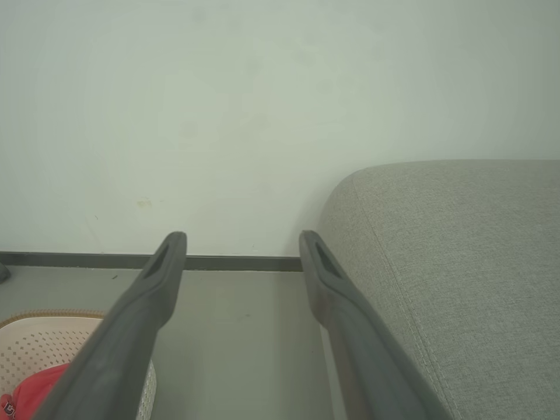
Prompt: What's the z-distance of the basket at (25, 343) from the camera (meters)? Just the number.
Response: 0.436

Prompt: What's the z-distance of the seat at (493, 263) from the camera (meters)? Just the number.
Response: 0.269

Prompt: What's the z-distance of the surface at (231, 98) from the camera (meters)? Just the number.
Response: 0.482

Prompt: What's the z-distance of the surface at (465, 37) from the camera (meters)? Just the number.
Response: 0.428

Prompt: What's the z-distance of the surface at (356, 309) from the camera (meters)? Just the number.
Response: 0.073

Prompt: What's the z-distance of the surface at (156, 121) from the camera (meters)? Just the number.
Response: 0.502

